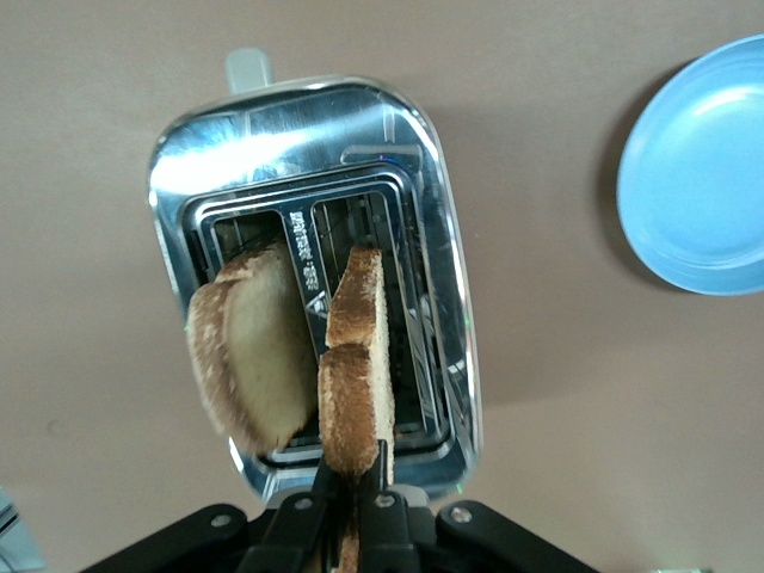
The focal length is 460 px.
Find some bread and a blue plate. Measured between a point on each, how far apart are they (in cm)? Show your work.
Bread: at (251, 346), depth ≈ 22.2 cm
Blue plate: at (690, 173), depth ≈ 37.4 cm
Difference across the image ≈ 33.7 cm
Depth difference = 37.4 − 22.2 = 15.2 cm
Distance = √(difference across the image² + depth difference²) = √(33.7² + 15.2²) = 37.0 cm
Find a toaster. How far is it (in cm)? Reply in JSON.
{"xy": [325, 164], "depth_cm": 21.8}
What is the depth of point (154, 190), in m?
0.23
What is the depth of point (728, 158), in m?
0.37
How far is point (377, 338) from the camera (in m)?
0.18
